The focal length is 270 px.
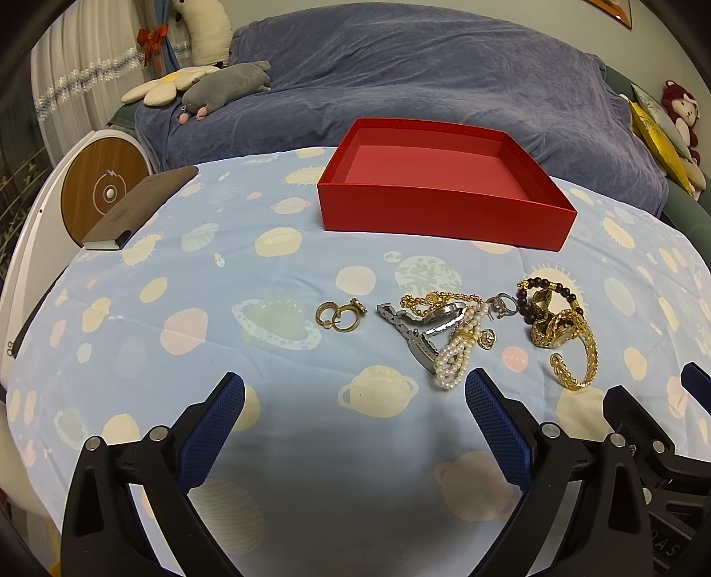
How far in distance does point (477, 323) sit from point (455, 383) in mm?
43

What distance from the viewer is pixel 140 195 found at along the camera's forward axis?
1.118 ft

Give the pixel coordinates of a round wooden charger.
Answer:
[100, 195]

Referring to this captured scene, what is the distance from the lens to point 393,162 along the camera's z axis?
0.348 m

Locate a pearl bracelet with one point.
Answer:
(456, 360)

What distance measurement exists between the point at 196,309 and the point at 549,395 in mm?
268

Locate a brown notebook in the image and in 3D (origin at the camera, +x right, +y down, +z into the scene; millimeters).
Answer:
(138,209), at (-335, -136, 306)

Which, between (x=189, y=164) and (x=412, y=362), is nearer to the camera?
(x=412, y=362)

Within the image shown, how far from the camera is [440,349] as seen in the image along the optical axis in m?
0.168

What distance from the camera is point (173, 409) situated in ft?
0.469

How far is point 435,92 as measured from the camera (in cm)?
73.0

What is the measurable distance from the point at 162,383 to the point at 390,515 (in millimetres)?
170

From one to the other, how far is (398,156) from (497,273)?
24.8 cm

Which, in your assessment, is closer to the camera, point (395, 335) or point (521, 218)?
point (395, 335)

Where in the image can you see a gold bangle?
[578, 355]

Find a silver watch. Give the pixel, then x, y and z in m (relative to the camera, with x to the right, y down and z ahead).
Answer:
(418, 331), at (0.040, 0.022, 0.178)

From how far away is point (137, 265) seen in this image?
243mm

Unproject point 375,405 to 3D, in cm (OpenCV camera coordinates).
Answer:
(1.0, 6.0, 14.7)

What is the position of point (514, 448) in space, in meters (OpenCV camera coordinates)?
(0.048, 0.046, 0.065)

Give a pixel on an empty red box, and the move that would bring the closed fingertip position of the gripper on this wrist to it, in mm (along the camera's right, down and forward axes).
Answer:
(445, 213), offset (75, -107, 88)

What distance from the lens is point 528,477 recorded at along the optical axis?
54 millimetres

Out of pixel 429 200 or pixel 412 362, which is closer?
pixel 412 362

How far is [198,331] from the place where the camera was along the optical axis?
0.602 feet
